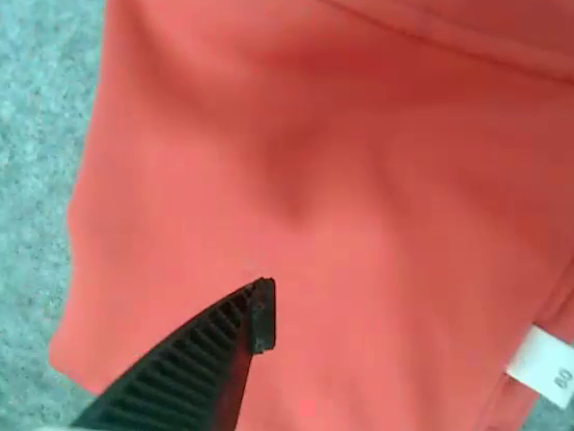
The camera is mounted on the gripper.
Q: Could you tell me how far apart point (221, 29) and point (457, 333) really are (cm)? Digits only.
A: 12.6
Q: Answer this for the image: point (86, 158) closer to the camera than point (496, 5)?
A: no
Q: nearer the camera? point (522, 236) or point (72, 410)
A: point (522, 236)
